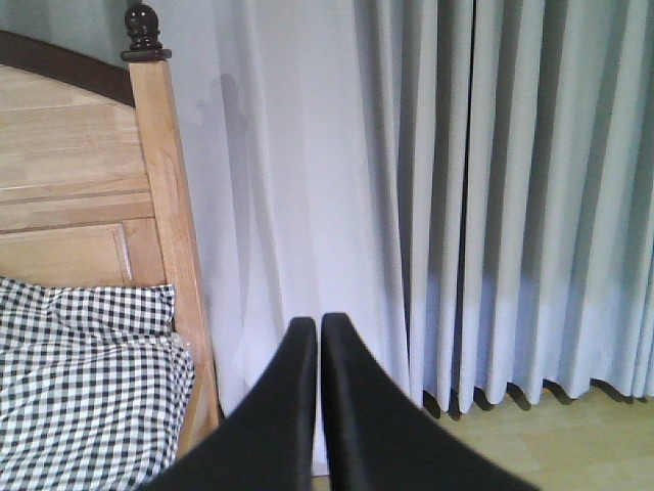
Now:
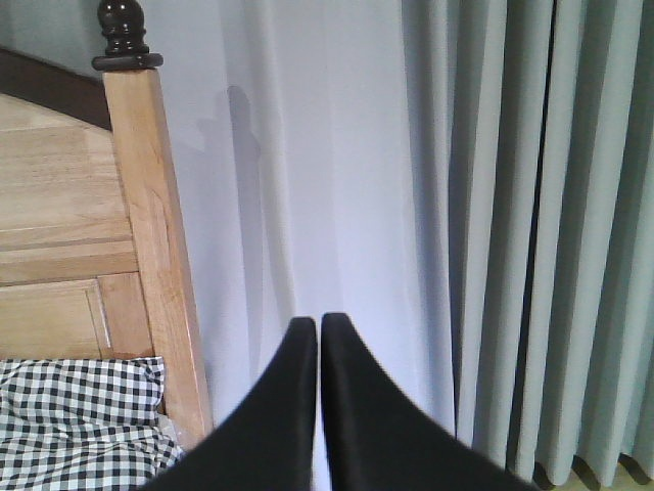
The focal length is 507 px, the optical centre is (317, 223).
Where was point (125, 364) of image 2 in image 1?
[143, 290]
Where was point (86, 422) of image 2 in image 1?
[115, 331]
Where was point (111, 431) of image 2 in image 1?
[135, 337]
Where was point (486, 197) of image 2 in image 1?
[427, 164]
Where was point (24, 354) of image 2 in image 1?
[63, 283]
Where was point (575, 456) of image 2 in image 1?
[508, 383]
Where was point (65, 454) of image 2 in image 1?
[104, 348]
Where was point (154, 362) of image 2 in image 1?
[166, 289]
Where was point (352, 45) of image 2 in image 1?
[317, 42]
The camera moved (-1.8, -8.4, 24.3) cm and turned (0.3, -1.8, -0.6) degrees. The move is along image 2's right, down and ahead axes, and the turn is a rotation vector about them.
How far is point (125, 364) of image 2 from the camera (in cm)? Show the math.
In image 1: (143, 290)
Lens distortion: small
Without the rotation = (143, 290) rotated by (-0.3, 1.8, 0.6) degrees = (160, 290)
Disparity in y = 290 − 364 = -74 px
Pixels from centre = 290 − 223 = 67 px
Depth = (focal length × move down − pixels from centre × move ahead) / disparity = (507 × (-8.4) − 67 × 24.3) / (-74) = (-4258.8 − 1628.1) / (-74) = -5886.9 / (-74) = 79.6 cm
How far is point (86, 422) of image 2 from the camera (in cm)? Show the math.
In image 1: (115, 331)
Lens distortion: small
Without the rotation = (115, 331) rotated by (-0.3, 1.8, 0.6) degrees = (132, 330)
Disparity in y = 330 − 422 = -92 px
Pixels from centre = 330 − 223 = 107 px
Depth = (focal length × move down − pixels from centre × move ahead) / disparity = (507 × (-8.4) − 107 × 24.3) / (-92) = (-4258.8 − 2600.1) / (-92) = -6858.9 / (-92) = 74.6 cm
